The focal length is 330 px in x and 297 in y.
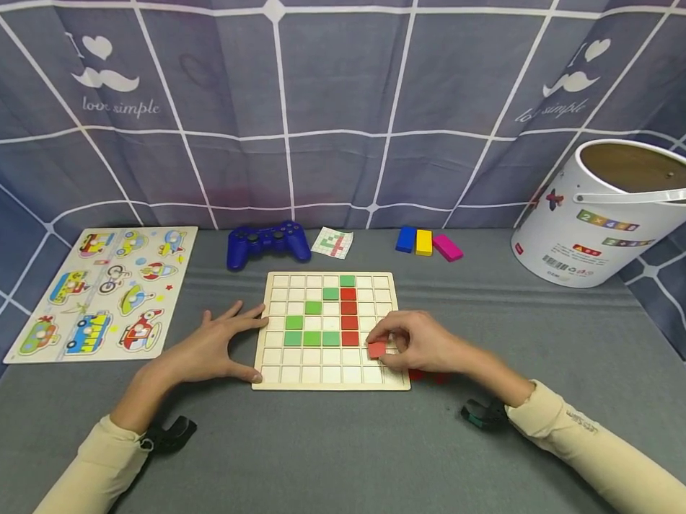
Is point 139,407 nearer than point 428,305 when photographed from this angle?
Yes

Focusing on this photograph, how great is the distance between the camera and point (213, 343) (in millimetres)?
423

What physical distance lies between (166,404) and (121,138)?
441 mm

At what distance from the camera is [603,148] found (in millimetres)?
560

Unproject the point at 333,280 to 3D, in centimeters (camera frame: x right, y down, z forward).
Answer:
(-1.7, 4.6, 58.7)

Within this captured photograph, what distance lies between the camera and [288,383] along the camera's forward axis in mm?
467

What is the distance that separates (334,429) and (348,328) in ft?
0.510

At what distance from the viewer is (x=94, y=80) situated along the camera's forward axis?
42.8 cm

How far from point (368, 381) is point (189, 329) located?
287mm

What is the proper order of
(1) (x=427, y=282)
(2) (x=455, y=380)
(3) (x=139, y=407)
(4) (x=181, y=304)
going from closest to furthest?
1. (3) (x=139, y=407)
2. (2) (x=455, y=380)
3. (4) (x=181, y=304)
4. (1) (x=427, y=282)

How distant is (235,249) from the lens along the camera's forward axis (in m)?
0.592

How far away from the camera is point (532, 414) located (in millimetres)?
375

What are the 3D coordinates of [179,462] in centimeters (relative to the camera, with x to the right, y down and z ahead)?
(-20.1, 28.0, 39.9)

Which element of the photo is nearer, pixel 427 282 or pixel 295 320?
pixel 295 320

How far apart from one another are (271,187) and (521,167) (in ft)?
1.419

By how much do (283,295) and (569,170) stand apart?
497 mm

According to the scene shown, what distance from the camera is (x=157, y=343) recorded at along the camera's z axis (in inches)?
19.39

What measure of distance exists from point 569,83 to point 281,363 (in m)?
0.592

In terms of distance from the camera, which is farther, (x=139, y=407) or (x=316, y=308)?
(x=316, y=308)

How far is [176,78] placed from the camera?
16.54 inches

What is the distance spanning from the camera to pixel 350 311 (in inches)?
21.50

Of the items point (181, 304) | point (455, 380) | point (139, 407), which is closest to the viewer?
point (139, 407)

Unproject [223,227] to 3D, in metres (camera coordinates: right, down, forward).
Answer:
(-0.243, -0.067, 0.667)
